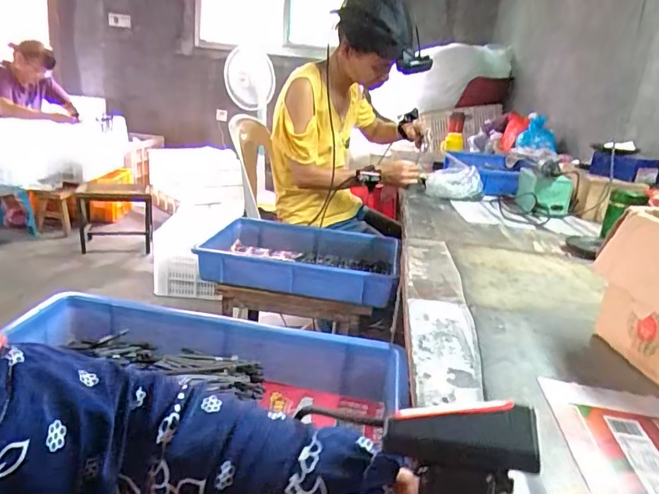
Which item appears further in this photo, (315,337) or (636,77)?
(636,77)

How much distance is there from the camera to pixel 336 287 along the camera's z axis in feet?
3.26

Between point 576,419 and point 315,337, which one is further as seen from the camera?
point 315,337

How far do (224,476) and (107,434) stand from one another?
0.204 feet

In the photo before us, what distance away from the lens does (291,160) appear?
131.3 cm

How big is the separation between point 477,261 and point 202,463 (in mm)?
646

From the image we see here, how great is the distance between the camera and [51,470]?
0.22 m

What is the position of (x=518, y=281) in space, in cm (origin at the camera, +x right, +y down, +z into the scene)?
(28.8, 5.3, 74.3)

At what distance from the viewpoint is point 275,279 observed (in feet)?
3.32

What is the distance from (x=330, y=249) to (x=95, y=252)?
5.388 ft

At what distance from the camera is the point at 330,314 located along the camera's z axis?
101.3 centimetres

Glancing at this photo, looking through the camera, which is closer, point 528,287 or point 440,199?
point 528,287

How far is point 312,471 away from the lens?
9.55 inches

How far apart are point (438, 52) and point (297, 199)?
43.57 inches

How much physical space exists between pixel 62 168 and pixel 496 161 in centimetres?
203.0

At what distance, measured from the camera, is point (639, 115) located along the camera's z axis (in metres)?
1.36

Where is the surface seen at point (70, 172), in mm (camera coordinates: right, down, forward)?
(-1289, -373, 2431)

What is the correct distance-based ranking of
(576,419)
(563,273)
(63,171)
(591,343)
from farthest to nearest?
(63,171)
(563,273)
(591,343)
(576,419)

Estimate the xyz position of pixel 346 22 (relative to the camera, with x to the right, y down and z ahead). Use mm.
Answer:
(42, -564, 1224)

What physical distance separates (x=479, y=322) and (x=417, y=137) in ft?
3.01

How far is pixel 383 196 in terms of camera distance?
80.67 inches

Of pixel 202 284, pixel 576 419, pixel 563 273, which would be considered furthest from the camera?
pixel 202 284

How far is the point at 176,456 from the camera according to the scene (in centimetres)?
25.1
